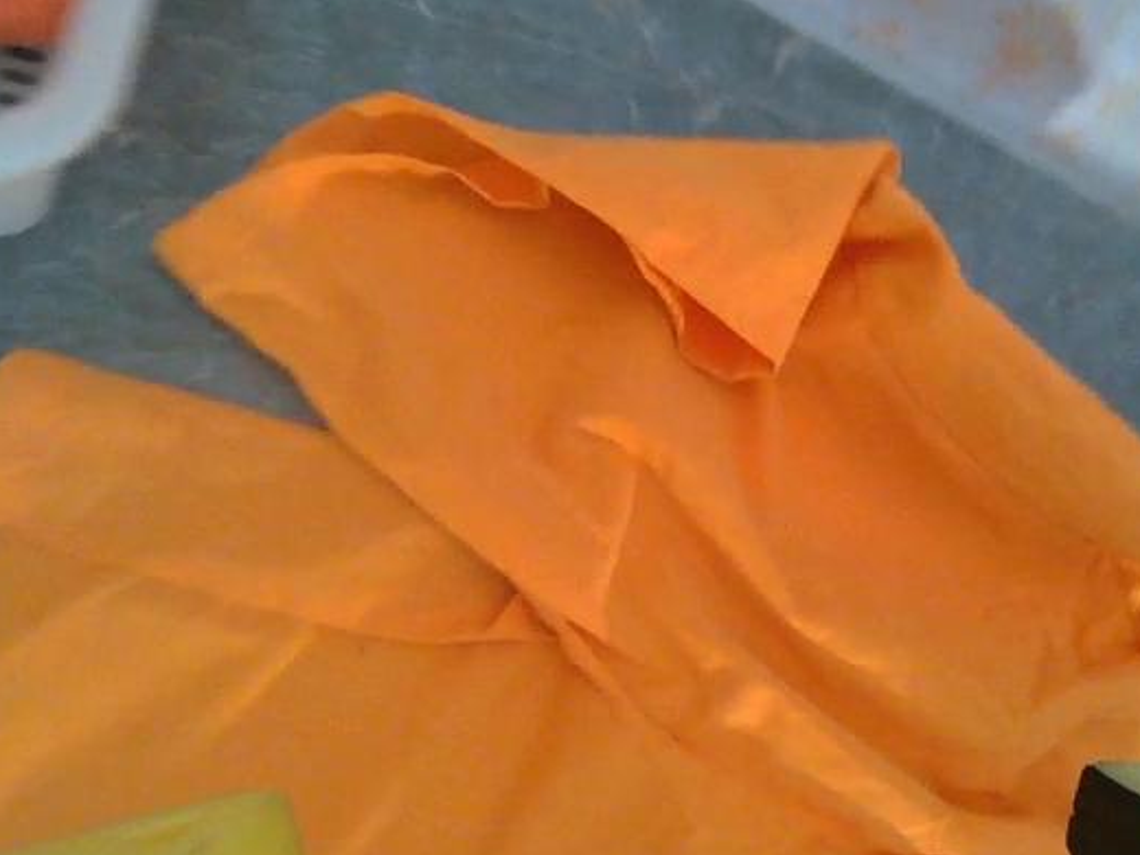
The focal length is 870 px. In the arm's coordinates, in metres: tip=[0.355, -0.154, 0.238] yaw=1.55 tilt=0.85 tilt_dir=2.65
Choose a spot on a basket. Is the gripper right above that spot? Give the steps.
Basket: at (53, 99)
Where the gripper would land: (381, 767)
Gap right in the picture ≈ -0.100 m
Gap up in the picture ≈ 0.152 m
Picture right, in the arm's axes = (cos(yaw), sin(yaw)) = (cos(1.55), sin(1.55)) = (0.021, 1.000)
Picture up, in the arm's axes = (-sin(yaw), cos(yaw)) = (-1.000, 0.021)
Move = gap right × picture right + gap up × picture up = -0.100 × (0.021, 1.000) + 0.152 × (-1.000, 0.021) = (-0.154, -0.097) m
New position = tip + move = (0.355, -0.154) + (-0.154, -0.097) = (0.201, -0.251) m
Distance to move = √((-0.154)² + (-0.097)²) = 0.182 m
Lined up (within 0.02 m)? 0.182 ≥ 0.02, so no
